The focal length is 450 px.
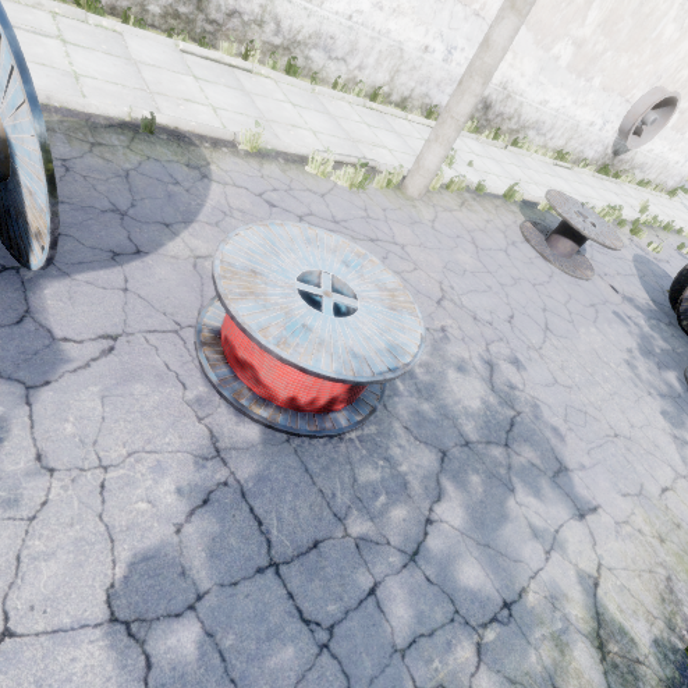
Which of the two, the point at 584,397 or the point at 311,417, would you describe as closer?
the point at 311,417

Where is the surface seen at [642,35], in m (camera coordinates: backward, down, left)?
(-15.01, -9.89, -9.68)

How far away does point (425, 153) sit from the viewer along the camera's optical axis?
857 cm

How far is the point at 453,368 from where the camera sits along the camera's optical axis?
5749 millimetres

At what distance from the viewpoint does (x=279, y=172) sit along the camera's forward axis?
7.37 meters

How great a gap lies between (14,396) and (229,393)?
1549mm

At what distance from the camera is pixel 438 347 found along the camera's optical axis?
592 cm

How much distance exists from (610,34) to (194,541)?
1824 centimetres

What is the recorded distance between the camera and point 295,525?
3452 mm

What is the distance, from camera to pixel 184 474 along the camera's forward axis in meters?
3.38

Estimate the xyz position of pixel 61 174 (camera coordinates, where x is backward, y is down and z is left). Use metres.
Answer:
(-5.15, -1.84, 3.11)

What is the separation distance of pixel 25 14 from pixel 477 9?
9920 mm

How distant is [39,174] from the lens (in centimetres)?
312

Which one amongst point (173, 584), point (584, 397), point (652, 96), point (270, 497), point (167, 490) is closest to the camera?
point (173, 584)

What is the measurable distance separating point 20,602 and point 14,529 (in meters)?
0.44

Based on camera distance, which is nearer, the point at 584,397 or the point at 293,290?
the point at 293,290

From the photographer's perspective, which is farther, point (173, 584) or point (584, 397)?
point (584, 397)

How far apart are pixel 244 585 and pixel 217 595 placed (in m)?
0.19

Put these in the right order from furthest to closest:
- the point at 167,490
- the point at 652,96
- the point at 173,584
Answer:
the point at 652,96, the point at 167,490, the point at 173,584

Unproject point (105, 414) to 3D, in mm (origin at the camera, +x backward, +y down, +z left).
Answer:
(-3458, 560, 1847)

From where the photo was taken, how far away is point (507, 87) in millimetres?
14094

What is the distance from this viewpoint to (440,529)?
3.98m

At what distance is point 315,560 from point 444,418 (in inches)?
92.0
